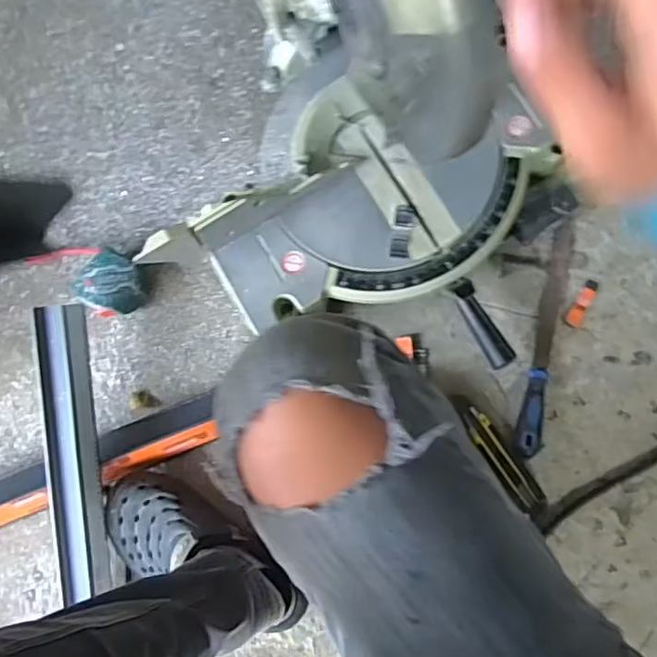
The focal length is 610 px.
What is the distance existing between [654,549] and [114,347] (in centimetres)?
70.7

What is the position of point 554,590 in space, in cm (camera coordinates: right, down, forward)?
(13.6, 16.0, 37.2)

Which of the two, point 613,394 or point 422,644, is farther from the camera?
point 613,394

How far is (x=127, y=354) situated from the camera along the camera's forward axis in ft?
2.600

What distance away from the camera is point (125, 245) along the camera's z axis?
32.22 inches

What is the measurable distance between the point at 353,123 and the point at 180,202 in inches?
10.00

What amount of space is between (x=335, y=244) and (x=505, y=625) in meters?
0.475

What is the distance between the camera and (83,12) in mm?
874

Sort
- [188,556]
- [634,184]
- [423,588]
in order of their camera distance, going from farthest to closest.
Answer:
1. [188,556]
2. [423,588]
3. [634,184]

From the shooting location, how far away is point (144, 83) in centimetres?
85.4

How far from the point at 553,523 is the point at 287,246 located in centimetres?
45.6

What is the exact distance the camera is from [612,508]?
73.3 centimetres

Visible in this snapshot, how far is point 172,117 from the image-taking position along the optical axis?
2.768ft

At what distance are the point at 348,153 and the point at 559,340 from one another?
34.0cm

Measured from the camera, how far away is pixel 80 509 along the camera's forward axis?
2.244 feet

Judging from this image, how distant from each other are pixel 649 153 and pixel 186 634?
1.767 ft

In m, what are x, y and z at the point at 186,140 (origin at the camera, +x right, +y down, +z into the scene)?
(-0.197, -0.256, 0.837)

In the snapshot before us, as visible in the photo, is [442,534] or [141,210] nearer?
[442,534]

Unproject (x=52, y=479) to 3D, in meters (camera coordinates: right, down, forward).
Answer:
(-0.332, 0.181, 0.699)

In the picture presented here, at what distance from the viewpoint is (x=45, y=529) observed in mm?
777

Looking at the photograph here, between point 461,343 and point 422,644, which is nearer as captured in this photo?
point 422,644

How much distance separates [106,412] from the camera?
0.782 meters

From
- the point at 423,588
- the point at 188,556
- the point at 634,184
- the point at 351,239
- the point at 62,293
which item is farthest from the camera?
the point at 62,293
